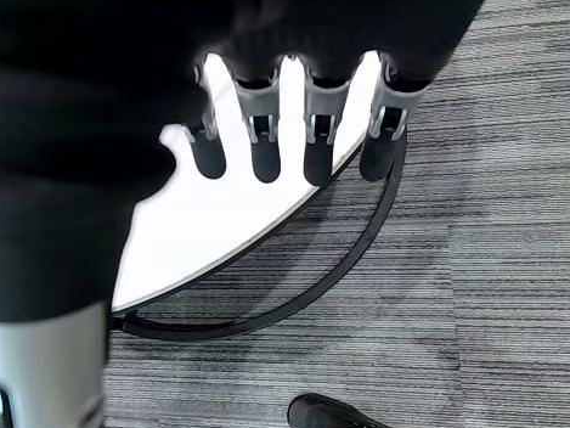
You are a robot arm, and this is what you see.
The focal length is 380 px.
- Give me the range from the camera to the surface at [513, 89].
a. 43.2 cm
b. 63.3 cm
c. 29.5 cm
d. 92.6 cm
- b
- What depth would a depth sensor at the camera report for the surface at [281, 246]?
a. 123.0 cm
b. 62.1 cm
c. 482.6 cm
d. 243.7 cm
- b
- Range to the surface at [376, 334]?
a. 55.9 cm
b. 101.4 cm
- a
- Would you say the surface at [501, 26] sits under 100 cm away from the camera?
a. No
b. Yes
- b
